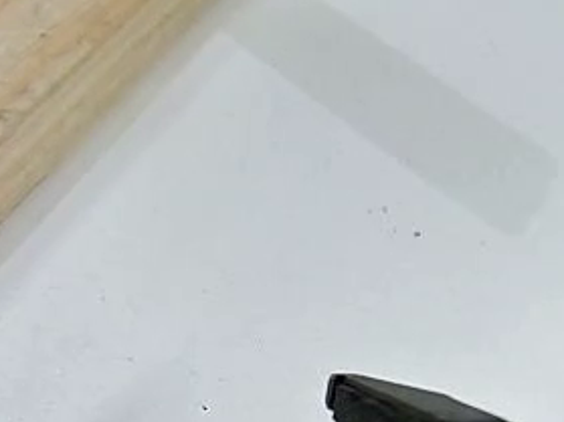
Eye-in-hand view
how much deeper in the frame is the spot at (490,118) than the spot at (304,235)
I need it in cm. Answer: Approx. 5.1 centimeters.
how much deeper in the frame is the spot at (435,235) than the spot at (112,372)
I need it in cm. Answer: Approx. 5.8 centimeters.
how much deeper in the frame is the spot at (180,146) than the spot at (81,303)
I need it in cm. Answer: Approx. 3.6 centimeters.
distance from the spot at (490,118) to the spot at (112,372)? I need it in cm. Answer: Approx. 15.0 centimeters.
